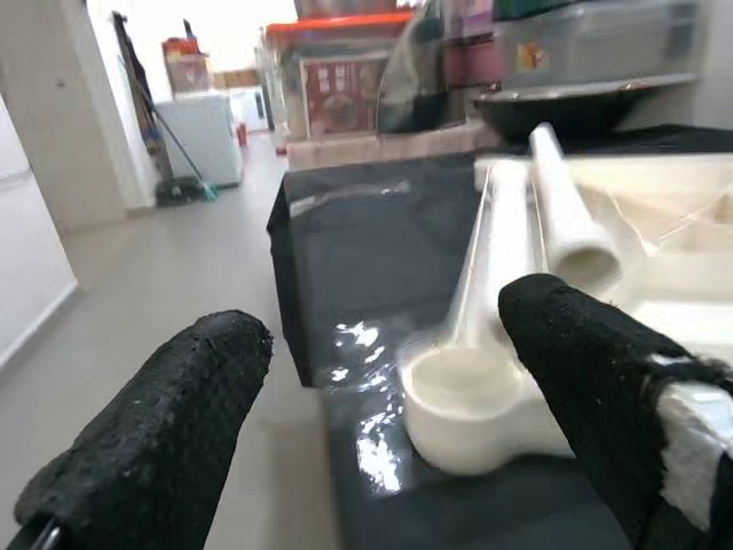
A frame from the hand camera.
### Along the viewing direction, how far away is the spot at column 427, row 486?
216 millimeters

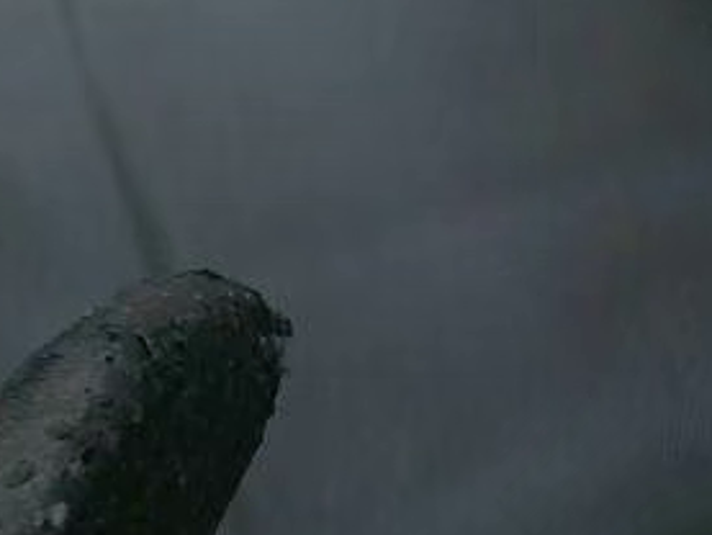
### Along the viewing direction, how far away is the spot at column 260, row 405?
103 millimeters

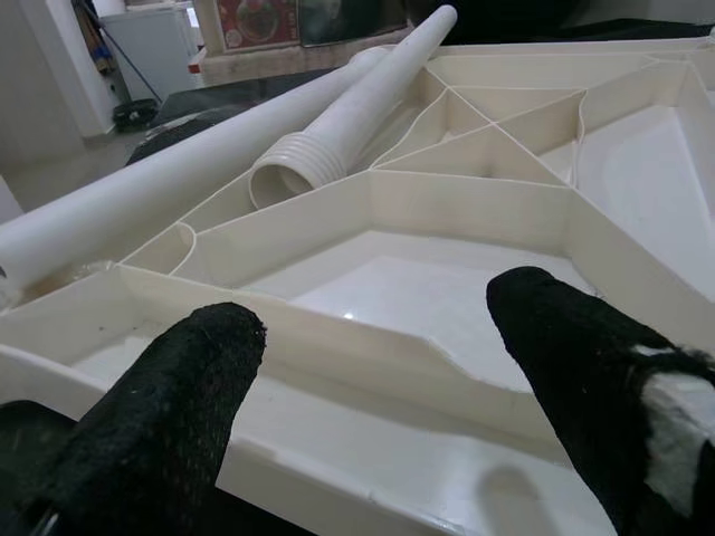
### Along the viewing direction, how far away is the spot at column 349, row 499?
100 millimeters

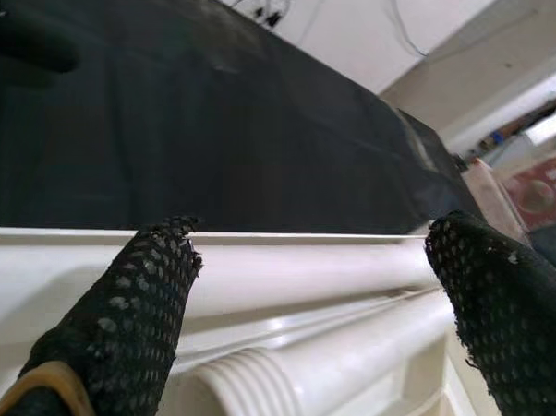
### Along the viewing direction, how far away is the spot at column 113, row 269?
72 millimeters

